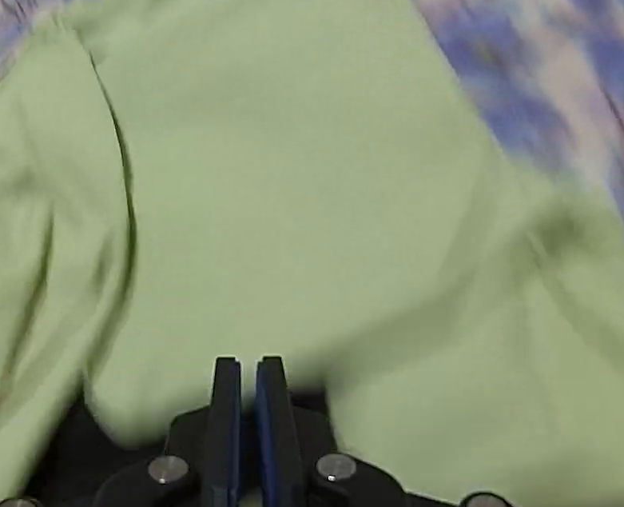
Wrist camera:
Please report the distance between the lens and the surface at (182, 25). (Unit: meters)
0.238 m
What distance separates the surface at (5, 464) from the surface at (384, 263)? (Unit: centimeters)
16.0 cm
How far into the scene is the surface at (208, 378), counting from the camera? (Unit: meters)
0.156 m
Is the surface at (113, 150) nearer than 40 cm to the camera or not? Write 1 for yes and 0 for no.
1
